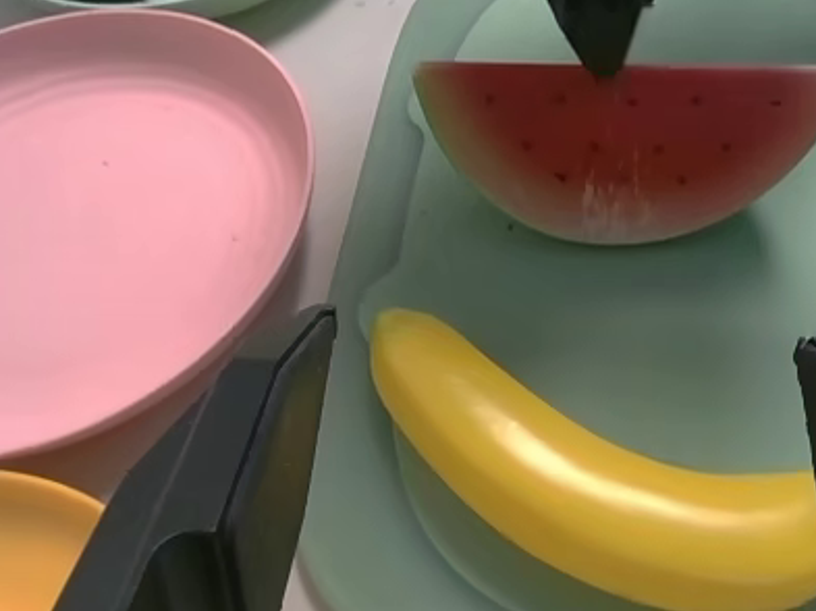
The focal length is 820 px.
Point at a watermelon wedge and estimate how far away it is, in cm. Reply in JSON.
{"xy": [638, 156], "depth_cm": 26.0}
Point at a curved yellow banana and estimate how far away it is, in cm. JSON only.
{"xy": [644, 530], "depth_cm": 20.7}
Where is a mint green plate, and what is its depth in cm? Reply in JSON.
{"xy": [657, 343], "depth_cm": 27.0}
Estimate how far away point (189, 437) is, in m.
0.090
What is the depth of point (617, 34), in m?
0.219
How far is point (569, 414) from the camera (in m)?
0.259
